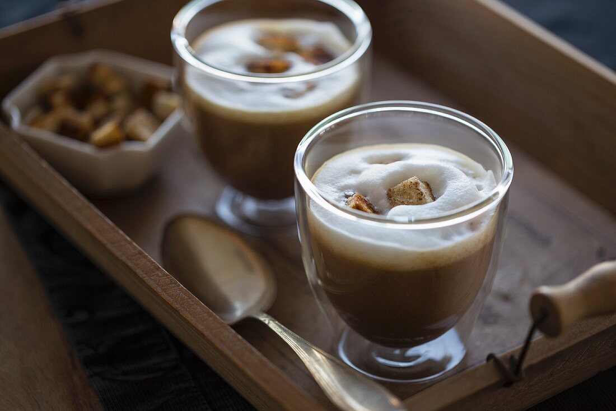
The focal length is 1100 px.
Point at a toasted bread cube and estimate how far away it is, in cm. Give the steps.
Position in the image: (411, 193)
Opposite edges: (387, 195), (431, 190)
Apparent size = sqrt((431 - 387)^2 + (195 - 190)^2) = 44 px
Real size: about 1.6 cm
Depth = focal length * real size / apparent size = 1100 * 1.6 / 44 = 40.0 cm
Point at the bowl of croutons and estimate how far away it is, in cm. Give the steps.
Position in the image: (98, 118)
Opposite edges: (4, 102), (180, 131)
Apparent size = sqrt((180 - 4)^2 + (131 - 102)^2) = 178 px
Real size: about 8.8 cm
Depth = focal length * real size / apparent size = 1100 * 8.8 / 178 = 54.4 cm
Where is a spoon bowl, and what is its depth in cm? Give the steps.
Position in the image: (218, 268)
Opposite edges: (167, 226), (269, 308)
Apparent size = sqrt((269 - 167)^2 + (308 - 226)^2) = 131 px
Real size: about 5.6 cm
Depth = focal length * real size / apparent size = 1100 * 5.6 / 131 = 47.0 cm
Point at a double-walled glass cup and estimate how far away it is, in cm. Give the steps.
Position in the image: (398, 254)
Opposite edges: (398, 101), (402, 380)
Apparent size = sqrt((402 - 398)^2 + (380 - 101)^2) = 279 px
Real size: about 10.3 cm
Depth = focal length * real size / apparent size = 1100 * 10.3 / 279 = 40.6 cm
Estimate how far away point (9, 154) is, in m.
0.49
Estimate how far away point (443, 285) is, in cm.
39.2
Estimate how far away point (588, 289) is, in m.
0.35
